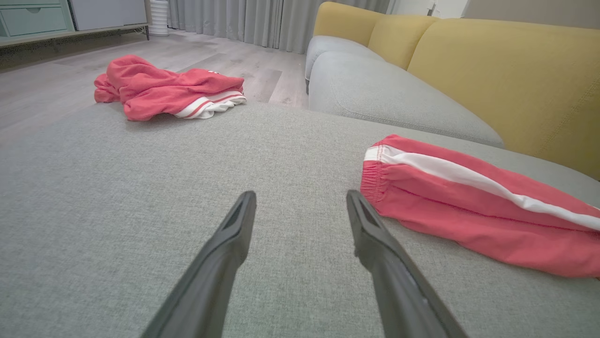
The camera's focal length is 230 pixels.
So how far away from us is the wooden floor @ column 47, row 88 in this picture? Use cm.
111.8
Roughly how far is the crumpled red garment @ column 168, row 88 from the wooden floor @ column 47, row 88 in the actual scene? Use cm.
145.5
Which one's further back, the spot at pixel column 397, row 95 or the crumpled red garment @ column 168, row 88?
spot at pixel column 397, row 95
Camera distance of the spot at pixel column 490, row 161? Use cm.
37.1
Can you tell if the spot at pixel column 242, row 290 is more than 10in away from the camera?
no
